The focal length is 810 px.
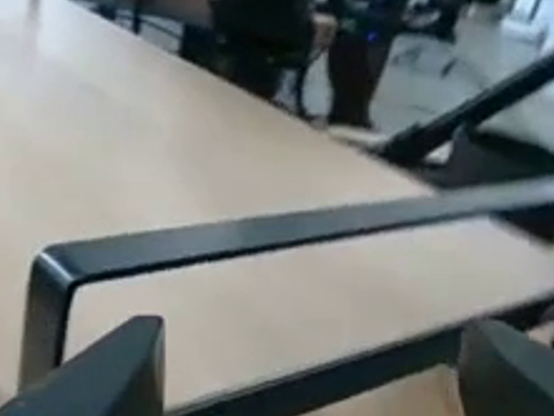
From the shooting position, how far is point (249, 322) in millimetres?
178

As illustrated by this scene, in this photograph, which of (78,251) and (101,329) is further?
(101,329)

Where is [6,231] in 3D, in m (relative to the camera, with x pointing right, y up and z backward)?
(-0.062, -0.006, -0.185)

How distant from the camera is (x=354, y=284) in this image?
208 mm

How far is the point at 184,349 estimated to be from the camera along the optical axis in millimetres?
161

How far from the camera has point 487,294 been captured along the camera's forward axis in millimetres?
223

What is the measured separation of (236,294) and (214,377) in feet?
0.109

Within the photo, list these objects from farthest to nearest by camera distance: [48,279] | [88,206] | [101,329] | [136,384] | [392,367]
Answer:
[88,206] → [392,367] → [101,329] → [48,279] → [136,384]

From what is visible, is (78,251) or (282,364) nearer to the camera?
(78,251)

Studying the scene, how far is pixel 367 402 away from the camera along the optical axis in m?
0.417

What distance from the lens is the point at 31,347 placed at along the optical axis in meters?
0.120

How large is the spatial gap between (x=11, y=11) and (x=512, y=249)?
271 mm

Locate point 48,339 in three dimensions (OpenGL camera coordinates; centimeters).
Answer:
(-3.3, -1.9, -11.7)

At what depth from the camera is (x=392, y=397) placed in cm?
42.8

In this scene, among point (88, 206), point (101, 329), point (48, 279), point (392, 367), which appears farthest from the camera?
point (88, 206)

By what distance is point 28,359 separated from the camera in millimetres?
121

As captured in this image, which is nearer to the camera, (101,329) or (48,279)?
(48,279)

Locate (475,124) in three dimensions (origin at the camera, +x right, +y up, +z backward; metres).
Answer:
(0.175, 0.074, -0.726)

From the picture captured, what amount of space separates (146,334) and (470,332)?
4.1cm

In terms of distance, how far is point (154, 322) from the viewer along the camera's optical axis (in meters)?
0.103

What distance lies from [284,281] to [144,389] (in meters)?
0.111

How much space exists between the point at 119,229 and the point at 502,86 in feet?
1.903

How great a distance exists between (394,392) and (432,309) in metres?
0.240
